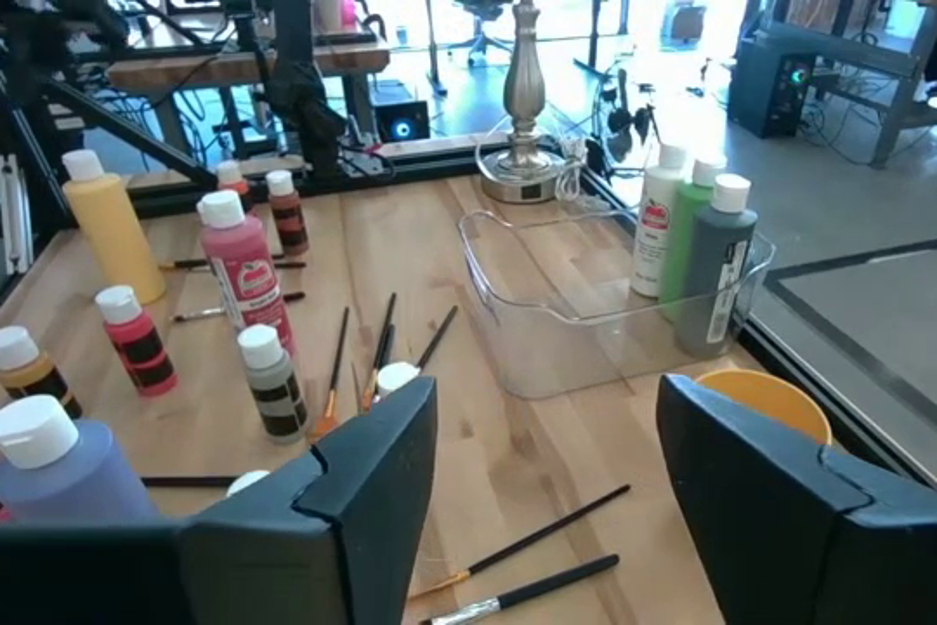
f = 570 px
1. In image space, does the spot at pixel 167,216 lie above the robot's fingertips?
Yes.
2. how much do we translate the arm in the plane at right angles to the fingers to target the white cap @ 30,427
Left by 8.7 in / down by 3.2 in.
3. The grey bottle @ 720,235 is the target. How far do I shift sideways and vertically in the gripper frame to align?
Right by 6.3 in / down by 1.9 in.
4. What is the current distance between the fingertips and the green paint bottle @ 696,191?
16.8 in.
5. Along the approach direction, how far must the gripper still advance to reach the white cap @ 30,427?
4.6 in.
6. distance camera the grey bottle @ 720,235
17.8 in.
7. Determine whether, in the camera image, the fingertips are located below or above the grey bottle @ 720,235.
Below.
